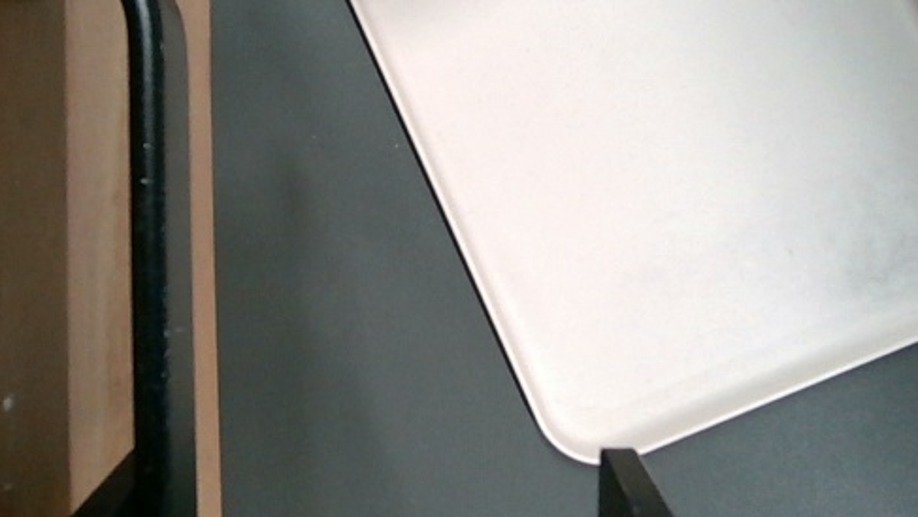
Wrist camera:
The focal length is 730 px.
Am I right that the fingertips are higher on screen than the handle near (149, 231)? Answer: No
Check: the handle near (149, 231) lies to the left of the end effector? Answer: Yes
